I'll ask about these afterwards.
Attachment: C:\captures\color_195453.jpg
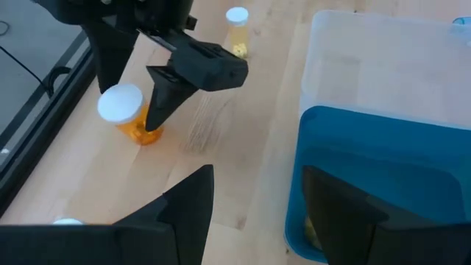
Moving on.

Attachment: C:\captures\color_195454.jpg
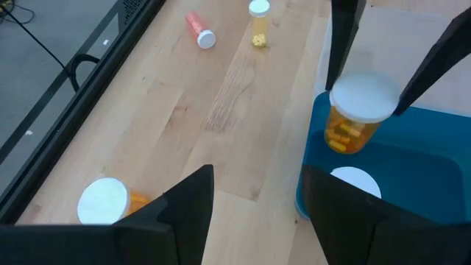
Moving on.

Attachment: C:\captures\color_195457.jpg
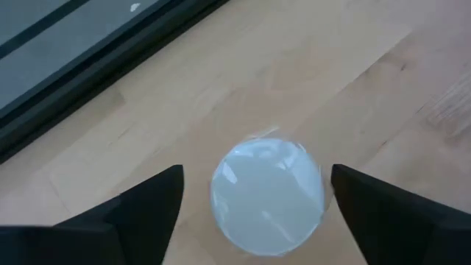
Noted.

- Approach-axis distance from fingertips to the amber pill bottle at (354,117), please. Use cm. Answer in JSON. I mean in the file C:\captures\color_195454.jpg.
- {"estimate_cm": 6.2}
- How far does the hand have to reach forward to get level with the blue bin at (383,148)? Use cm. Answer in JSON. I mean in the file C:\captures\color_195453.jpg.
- {"estimate_cm": 12.9}
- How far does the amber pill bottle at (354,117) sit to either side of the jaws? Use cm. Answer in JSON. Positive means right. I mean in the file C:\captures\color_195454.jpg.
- {"right_cm": 7.0}
